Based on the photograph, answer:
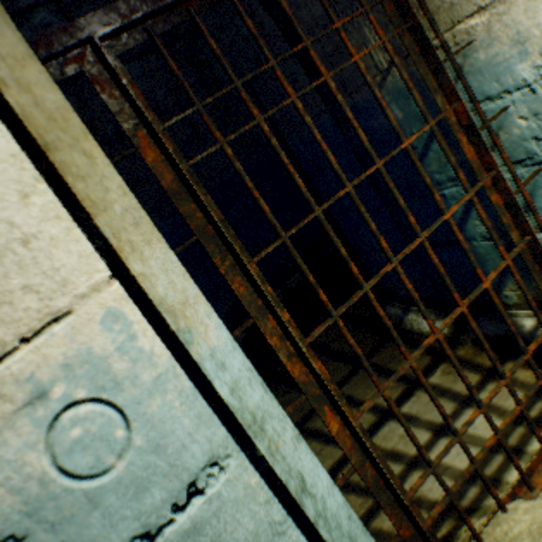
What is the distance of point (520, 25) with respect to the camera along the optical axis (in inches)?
79.2

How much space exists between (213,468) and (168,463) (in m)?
0.08

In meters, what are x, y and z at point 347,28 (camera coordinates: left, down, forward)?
(-0.37, -1.18, 2.64)

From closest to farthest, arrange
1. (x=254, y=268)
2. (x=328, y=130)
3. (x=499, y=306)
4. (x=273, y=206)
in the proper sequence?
1. (x=254, y=268)
2. (x=499, y=306)
3. (x=328, y=130)
4. (x=273, y=206)

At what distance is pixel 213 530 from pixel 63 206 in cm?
55

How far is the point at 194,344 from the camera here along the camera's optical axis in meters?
0.89

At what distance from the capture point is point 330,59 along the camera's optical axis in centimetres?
285

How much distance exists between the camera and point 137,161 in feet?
18.2

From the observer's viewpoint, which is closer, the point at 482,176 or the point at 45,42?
the point at 45,42

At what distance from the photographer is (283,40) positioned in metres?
3.04

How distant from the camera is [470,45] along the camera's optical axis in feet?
7.25

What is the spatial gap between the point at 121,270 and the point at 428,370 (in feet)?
9.02

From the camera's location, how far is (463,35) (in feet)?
7.24

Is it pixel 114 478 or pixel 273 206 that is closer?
pixel 114 478

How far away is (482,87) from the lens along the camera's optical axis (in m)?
2.28

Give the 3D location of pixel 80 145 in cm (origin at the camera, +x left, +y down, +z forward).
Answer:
(30, -20, 88)

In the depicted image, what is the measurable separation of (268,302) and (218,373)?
2.42 feet

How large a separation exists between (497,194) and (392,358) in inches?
68.5

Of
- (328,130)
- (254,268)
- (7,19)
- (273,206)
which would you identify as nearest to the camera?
(7,19)

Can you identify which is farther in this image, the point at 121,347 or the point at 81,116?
the point at 81,116

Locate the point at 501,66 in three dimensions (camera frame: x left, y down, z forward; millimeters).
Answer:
(-916, -816, 2166)

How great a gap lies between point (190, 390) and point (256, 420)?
0.44 ft

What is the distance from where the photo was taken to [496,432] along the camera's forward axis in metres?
2.01
